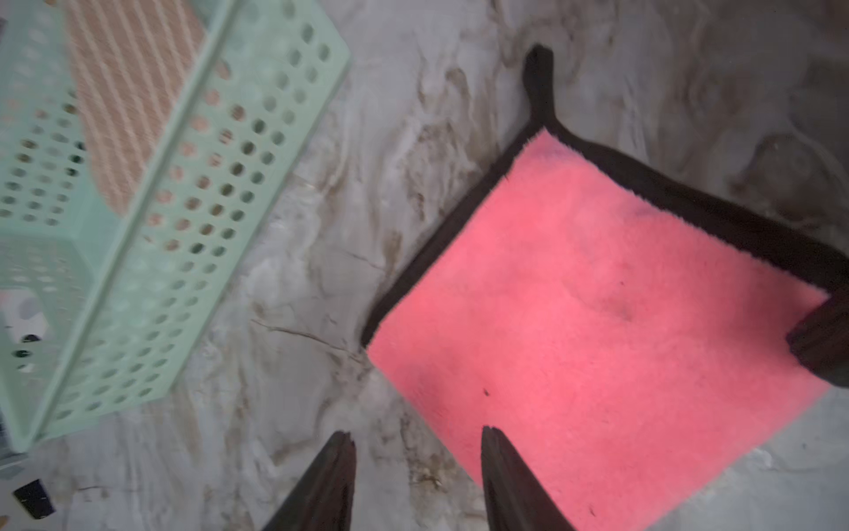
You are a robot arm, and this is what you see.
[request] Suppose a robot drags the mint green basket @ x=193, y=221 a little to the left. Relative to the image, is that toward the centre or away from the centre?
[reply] away from the centre
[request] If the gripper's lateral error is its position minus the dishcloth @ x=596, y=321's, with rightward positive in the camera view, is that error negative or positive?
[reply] negative
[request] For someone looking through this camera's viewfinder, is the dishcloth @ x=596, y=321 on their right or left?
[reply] right
